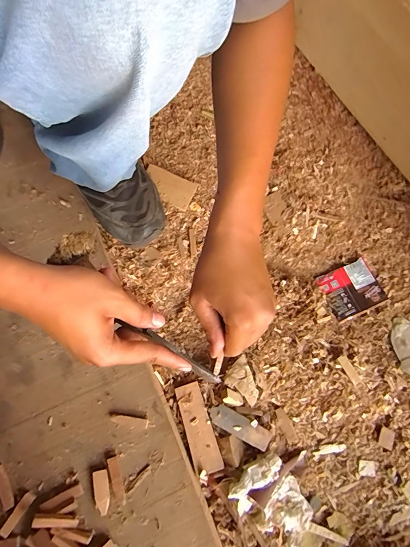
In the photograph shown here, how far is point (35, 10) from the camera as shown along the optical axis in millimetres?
127

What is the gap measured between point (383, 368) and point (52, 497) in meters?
0.479

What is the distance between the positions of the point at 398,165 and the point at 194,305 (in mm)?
501

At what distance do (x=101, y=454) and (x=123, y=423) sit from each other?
44 millimetres

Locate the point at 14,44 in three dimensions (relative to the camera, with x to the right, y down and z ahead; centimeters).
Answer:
(-8.8, -10.7, 14.7)

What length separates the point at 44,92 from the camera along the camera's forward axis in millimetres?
204

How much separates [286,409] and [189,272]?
0.256 metres

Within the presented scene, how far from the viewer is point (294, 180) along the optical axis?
56.4cm

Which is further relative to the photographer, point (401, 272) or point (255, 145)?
point (401, 272)

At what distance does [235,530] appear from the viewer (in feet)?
1.271

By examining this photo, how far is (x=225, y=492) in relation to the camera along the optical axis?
403 millimetres

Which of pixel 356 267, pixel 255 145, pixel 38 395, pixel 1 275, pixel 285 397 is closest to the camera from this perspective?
pixel 1 275

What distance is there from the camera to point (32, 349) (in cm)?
43.3

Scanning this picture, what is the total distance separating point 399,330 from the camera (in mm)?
498

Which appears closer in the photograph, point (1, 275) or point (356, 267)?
point (1, 275)

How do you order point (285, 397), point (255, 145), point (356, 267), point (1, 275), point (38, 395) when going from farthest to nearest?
1. point (356, 267)
2. point (285, 397)
3. point (38, 395)
4. point (255, 145)
5. point (1, 275)

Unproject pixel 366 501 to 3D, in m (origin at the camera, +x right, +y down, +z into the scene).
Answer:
(0.220, 0.310, 0.429)

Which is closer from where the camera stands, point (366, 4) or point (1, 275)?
point (1, 275)

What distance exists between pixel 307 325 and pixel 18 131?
59.1cm

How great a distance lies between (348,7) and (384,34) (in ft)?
0.270

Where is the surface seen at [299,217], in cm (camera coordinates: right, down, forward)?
(16.4, -9.8, 54.7)

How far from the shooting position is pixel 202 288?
30.1 cm

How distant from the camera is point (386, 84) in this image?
1.705 ft
